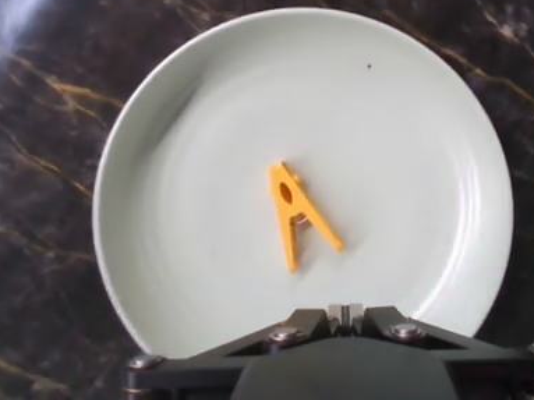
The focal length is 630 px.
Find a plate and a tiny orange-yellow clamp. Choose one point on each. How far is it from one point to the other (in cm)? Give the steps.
Plate: at (301, 87), depth ≈ 31.9 cm
Tiny orange-yellow clamp: at (292, 200), depth ≈ 32.0 cm
Difference in the image plane ≈ 5.8 cm
Depth difference = 32.0 − 31.9 = 0.1 cm
Distance = √(difference in the image plane² + depth difference²) = √(5.8² + 0.1²) = 5.8 cm
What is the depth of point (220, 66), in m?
0.309
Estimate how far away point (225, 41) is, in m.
0.297
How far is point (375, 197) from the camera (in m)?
0.326
